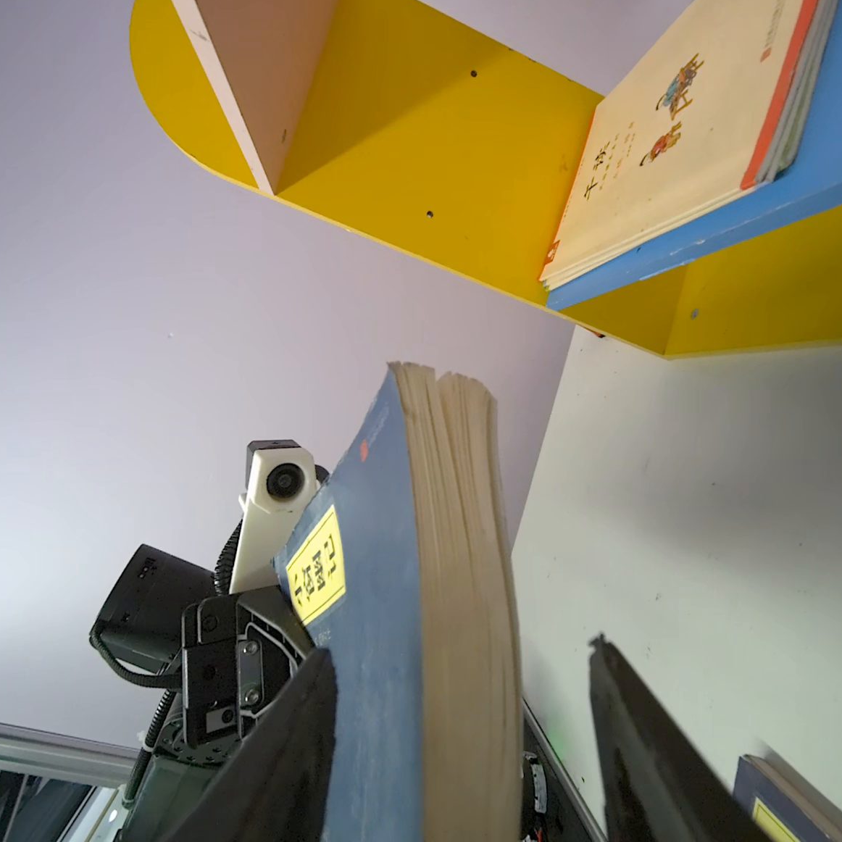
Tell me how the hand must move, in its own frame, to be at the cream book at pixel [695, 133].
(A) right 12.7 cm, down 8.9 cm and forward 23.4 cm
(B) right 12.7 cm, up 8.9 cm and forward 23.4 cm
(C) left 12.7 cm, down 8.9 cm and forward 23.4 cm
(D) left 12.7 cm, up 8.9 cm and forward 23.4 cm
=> (B)
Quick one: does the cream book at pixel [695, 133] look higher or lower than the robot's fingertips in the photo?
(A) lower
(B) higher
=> (B)
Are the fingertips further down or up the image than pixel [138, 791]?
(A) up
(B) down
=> (A)
